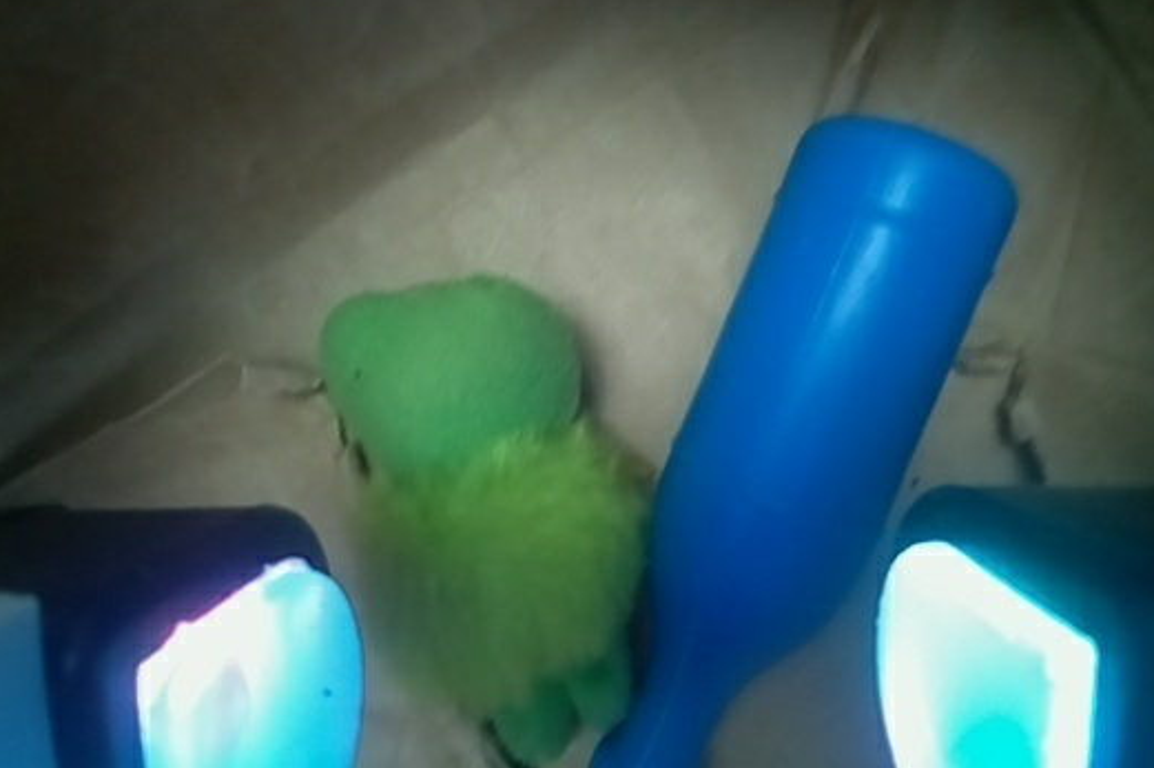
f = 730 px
(1) How wide is the fuzzy yellow-green plush toy where the fingers would close on it (cm)? No need to be exact.
Solution: 4cm
(2) For this image, determine the depth of the smooth bright-blue plastic bottle. Measure in cm. No need to be exact.
Solution: 10cm
(3) What distance is the fuzzy yellow-green plush toy from the camera at (cm)? No need to be exact.
Solution: 10cm
